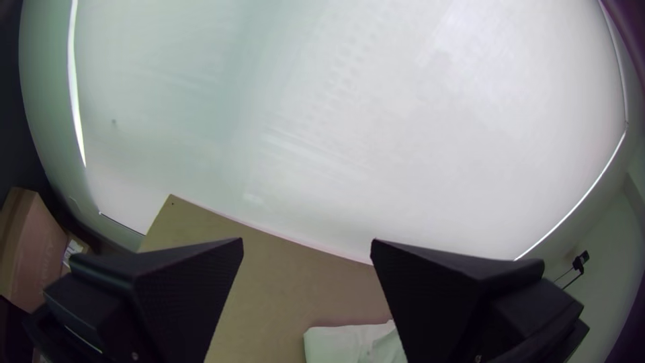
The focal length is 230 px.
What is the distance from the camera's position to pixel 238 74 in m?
0.36

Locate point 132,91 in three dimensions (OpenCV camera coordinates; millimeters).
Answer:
(-380, -201, 367)

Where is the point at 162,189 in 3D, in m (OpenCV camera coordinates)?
(-0.404, 0.014, 0.556)

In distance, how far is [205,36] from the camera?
12.06 inches

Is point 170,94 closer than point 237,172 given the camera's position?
Yes

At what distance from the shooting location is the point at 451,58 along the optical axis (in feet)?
0.99

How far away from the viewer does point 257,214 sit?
1.944 ft

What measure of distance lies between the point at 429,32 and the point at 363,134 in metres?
0.23

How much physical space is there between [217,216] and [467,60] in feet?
2.17

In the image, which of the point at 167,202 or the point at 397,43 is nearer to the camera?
the point at 397,43

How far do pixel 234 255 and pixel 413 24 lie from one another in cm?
39.2

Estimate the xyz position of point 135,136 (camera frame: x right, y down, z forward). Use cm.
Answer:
(-42.2, -11.6, 44.5)

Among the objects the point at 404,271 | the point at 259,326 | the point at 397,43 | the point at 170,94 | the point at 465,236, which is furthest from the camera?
the point at 465,236

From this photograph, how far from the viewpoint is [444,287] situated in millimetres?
53

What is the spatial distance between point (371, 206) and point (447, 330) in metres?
0.52

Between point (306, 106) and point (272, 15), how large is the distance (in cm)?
17.1

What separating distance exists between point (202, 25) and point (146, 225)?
0.72 m

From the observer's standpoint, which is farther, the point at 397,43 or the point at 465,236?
the point at 465,236

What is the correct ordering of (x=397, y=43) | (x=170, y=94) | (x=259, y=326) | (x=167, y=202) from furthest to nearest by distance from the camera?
(x=167, y=202)
(x=259, y=326)
(x=170, y=94)
(x=397, y=43)

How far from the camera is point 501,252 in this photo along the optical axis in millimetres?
710

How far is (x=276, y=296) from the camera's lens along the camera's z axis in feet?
1.62

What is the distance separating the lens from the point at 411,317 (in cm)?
6.7

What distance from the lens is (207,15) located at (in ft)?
0.92
